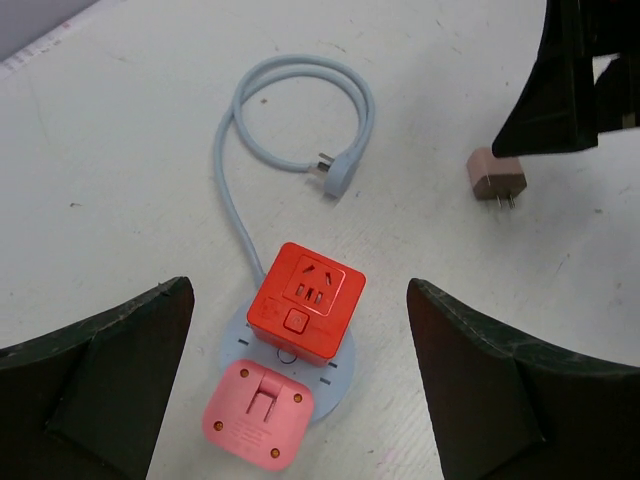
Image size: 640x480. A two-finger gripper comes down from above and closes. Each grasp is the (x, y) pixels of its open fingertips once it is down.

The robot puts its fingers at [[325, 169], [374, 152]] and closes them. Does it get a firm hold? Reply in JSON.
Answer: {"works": false, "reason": "finger_hits_object"}

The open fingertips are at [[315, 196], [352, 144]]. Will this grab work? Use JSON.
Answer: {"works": false, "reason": "slips"}

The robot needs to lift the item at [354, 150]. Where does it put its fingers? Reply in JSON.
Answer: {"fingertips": [[325, 149], [375, 172]]}

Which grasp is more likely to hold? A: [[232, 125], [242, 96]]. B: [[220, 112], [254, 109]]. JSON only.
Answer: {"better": "B", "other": "too_narrow"}

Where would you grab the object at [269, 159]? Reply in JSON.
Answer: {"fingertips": [[222, 115], [252, 113]]}

